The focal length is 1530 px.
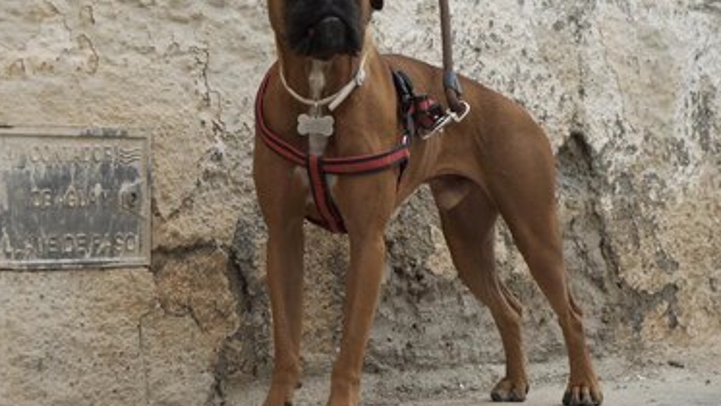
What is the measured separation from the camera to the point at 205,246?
501 cm

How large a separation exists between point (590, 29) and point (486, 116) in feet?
3.50

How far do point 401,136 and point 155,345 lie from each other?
1.03 m

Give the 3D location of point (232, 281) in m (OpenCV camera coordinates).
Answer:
(-0.42, 0.26, 5.07)

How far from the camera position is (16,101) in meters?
4.60

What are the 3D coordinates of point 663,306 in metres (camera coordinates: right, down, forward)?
(1.26, 0.43, 6.38)

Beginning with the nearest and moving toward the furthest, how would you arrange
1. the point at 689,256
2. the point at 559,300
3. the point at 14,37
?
1. the point at 14,37
2. the point at 559,300
3. the point at 689,256

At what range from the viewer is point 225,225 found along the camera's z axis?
199 inches

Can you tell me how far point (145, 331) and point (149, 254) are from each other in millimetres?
246

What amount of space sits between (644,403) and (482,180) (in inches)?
37.9

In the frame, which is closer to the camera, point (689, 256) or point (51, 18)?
point (51, 18)

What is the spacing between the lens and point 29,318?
4.56m

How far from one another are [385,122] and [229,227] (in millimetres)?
685

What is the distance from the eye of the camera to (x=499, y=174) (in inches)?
209

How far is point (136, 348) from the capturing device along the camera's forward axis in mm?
4802

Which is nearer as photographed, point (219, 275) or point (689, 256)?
point (219, 275)

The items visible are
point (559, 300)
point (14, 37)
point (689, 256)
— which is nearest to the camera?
point (14, 37)

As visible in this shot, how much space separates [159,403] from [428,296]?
124 centimetres

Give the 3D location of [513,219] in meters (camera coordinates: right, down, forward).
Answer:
(0.53, 0.06, 5.35)

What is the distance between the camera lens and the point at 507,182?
17.4 ft

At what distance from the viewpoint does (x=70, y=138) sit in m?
4.73

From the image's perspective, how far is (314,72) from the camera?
15.1 ft
